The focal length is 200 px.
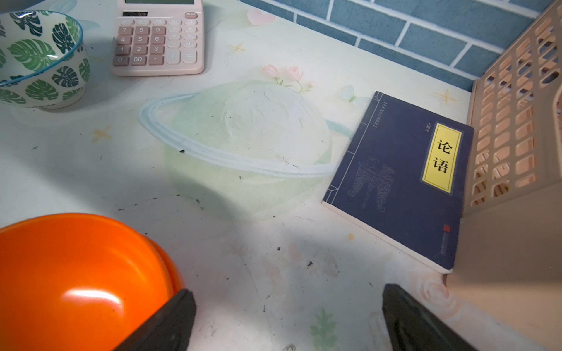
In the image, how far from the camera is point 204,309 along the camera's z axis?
163mm

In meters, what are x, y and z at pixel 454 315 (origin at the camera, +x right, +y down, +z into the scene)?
(0.151, 0.110, 0.174)

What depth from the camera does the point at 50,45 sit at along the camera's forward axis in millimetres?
241

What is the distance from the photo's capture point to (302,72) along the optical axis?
0.301 m

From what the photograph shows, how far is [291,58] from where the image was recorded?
12.36 inches

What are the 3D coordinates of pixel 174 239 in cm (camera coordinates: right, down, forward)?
(-10.2, 5.0, 18.5)

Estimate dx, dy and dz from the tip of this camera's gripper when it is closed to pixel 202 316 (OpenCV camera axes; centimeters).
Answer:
(-6.7, 5.2, 6.6)

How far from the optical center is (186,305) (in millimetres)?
91

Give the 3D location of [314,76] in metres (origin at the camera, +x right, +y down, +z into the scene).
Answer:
(0.046, -0.150, 0.299)

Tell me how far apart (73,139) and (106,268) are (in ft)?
0.603

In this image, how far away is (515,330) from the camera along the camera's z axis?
0.172 m

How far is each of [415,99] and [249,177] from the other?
10.64 inches

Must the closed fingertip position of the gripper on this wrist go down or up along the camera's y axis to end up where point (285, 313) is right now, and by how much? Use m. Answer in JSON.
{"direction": "down", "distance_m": 0.053}

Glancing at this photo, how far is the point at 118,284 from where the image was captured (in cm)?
13.4

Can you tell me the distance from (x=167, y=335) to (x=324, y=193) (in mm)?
171

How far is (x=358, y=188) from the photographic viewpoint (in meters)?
0.215

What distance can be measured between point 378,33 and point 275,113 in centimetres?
24.1

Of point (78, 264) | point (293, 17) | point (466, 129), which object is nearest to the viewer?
point (78, 264)

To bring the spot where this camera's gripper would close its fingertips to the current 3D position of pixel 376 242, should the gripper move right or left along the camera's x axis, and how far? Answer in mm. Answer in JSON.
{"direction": "right", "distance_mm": 92}

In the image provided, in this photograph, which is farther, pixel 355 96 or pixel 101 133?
pixel 355 96

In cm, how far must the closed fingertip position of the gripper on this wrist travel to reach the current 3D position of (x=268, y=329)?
9.1

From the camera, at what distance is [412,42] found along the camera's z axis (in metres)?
0.324

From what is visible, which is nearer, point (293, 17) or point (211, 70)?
point (211, 70)

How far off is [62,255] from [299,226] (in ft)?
0.552

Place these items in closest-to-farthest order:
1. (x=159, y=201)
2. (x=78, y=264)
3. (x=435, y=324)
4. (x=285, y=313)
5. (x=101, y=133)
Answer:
(x=435, y=324), (x=78, y=264), (x=285, y=313), (x=159, y=201), (x=101, y=133)

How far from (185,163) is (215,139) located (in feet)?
0.140

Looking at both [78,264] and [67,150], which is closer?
[78,264]
